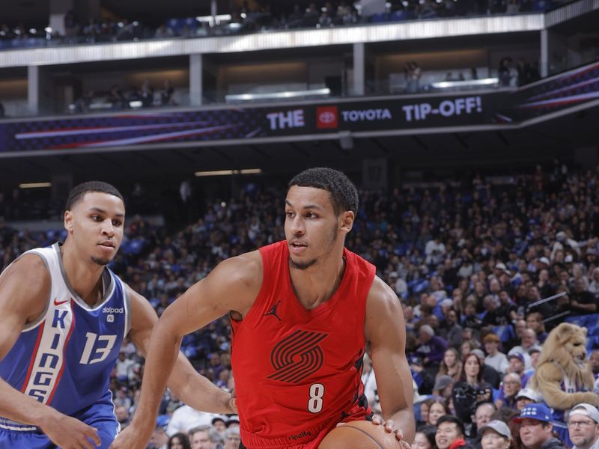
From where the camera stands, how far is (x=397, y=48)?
28.8 m

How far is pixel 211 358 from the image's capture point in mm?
16188

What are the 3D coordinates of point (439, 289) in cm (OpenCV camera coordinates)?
(271, 126, 1647)

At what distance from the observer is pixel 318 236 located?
3922 millimetres

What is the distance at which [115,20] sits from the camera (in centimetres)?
3325

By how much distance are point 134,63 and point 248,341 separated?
28.3 meters

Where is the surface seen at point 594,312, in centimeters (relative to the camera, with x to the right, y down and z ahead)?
(452, 135, 1300)

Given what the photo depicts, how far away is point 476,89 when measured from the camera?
79.6 feet

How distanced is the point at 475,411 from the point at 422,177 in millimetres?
20660

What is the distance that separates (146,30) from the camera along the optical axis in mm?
29734

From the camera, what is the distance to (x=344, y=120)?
25.3 meters

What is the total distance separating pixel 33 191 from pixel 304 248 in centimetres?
3113

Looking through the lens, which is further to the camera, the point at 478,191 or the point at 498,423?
the point at 478,191

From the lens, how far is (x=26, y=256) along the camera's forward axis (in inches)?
192

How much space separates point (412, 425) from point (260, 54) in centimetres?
2705

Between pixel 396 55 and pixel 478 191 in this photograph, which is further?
pixel 396 55

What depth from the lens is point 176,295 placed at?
2111 cm

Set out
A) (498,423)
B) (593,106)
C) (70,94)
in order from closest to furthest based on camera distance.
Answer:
(498,423)
(593,106)
(70,94)

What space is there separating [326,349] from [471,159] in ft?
84.0

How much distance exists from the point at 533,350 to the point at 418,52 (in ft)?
66.2

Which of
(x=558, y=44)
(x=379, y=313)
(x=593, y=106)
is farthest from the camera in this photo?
(x=558, y=44)

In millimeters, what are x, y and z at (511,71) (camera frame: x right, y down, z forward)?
(6023, -4345, 24047)

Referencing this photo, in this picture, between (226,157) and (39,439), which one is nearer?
(39,439)
